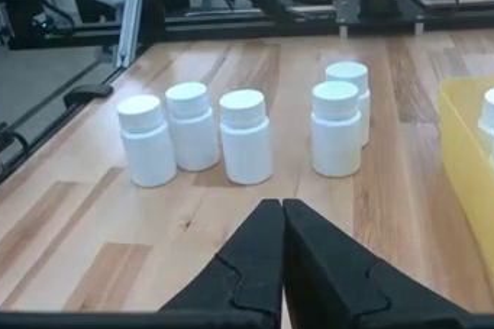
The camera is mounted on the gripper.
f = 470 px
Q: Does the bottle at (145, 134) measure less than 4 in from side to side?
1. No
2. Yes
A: 2.
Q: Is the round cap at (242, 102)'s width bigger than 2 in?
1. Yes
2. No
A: 2.
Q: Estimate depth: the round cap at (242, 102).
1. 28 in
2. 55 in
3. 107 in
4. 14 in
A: 4.
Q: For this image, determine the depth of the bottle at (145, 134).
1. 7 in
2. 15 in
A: 2.
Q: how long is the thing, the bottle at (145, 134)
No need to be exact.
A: 3 in
